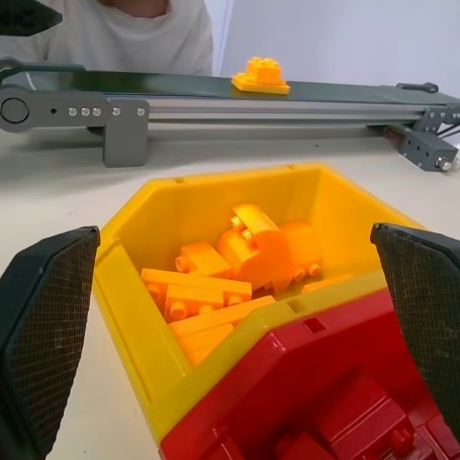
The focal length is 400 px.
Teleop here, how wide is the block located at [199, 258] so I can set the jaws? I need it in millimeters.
30 millimetres.
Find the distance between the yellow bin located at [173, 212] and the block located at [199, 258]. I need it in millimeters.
33 millimetres.
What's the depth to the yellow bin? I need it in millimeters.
240 millimetres.
